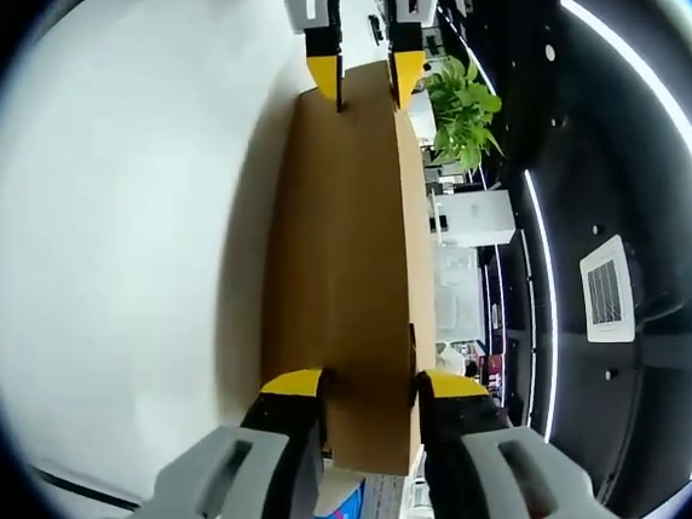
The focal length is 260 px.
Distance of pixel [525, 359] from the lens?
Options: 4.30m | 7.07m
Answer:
4.30m
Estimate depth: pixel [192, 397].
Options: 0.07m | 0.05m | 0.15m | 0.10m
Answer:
0.10m
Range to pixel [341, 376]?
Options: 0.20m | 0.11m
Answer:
0.11m
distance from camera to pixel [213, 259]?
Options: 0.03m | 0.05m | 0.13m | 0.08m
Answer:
0.13m
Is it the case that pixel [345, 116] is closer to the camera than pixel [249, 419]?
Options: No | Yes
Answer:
No
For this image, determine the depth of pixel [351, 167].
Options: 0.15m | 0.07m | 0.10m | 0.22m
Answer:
0.15m
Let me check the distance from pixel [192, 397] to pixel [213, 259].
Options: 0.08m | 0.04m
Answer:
0.08m
